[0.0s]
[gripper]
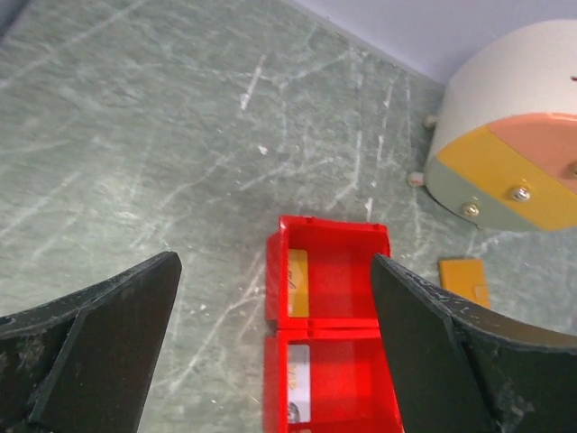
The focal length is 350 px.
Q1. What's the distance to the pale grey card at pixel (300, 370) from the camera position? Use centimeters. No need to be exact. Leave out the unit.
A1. 43

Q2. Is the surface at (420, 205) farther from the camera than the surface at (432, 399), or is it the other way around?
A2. surface at (420, 205)

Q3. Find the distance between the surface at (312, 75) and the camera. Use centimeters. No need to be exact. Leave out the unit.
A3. 56

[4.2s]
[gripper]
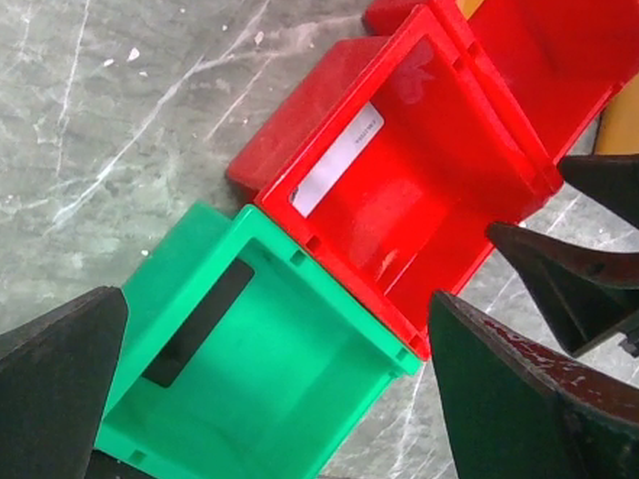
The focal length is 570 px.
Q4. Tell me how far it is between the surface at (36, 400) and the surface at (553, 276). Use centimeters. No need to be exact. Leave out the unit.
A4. 25

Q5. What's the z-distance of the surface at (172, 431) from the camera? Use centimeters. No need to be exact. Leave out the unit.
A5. 29

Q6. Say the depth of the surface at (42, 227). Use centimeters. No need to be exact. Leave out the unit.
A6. 27

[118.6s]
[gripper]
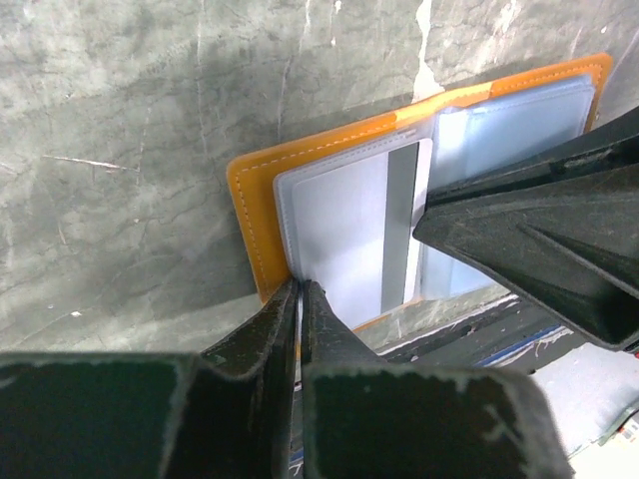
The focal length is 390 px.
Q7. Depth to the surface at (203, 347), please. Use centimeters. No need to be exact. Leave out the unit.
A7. 16

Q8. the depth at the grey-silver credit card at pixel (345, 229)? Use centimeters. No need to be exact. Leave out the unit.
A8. 14

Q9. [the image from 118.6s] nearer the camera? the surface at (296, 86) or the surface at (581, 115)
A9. surface at (296, 86)

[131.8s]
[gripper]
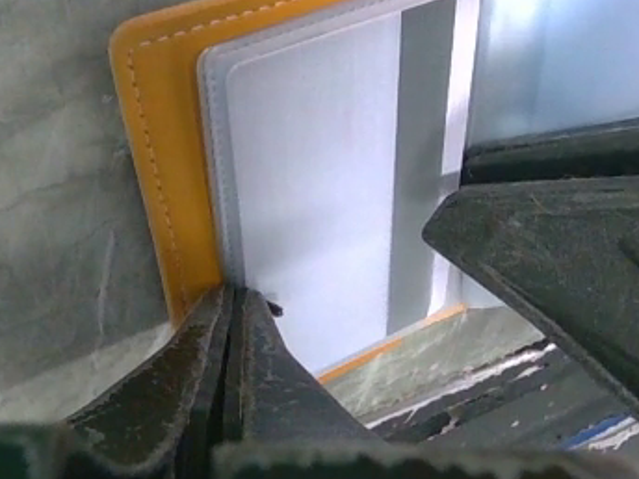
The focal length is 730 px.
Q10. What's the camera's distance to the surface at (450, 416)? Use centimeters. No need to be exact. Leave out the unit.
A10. 23

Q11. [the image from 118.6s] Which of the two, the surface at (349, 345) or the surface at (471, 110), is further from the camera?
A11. surface at (471, 110)

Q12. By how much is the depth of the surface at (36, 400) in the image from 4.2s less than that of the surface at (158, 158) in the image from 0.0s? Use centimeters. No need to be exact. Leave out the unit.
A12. 33

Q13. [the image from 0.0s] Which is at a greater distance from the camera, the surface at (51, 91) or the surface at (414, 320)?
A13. surface at (51, 91)

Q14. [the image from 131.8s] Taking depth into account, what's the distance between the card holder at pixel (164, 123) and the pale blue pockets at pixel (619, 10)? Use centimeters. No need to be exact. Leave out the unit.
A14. 10

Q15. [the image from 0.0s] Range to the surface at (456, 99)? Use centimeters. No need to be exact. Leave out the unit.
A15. 49

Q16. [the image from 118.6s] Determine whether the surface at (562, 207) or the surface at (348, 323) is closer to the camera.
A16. surface at (562, 207)

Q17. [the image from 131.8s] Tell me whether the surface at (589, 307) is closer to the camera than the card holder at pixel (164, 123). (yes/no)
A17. no

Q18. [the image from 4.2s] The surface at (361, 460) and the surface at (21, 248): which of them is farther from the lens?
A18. surface at (361, 460)

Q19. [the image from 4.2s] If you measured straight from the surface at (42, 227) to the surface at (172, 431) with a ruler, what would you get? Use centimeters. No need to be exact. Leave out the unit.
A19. 12

